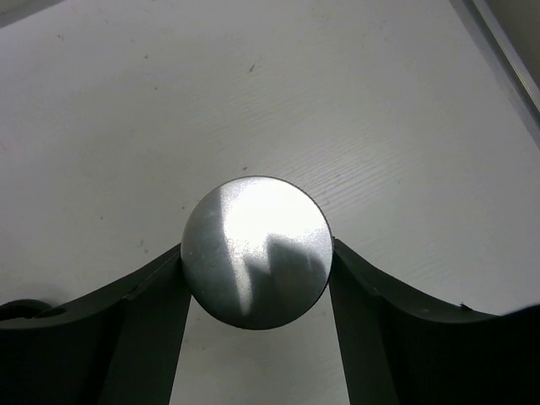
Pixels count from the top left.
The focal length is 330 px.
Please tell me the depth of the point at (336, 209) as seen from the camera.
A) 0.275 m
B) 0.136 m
A)

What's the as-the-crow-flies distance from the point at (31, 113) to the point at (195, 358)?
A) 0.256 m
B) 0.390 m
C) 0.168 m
A)

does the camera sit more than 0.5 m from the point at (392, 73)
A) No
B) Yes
A)

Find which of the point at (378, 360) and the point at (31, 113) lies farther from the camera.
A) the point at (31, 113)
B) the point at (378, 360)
A)

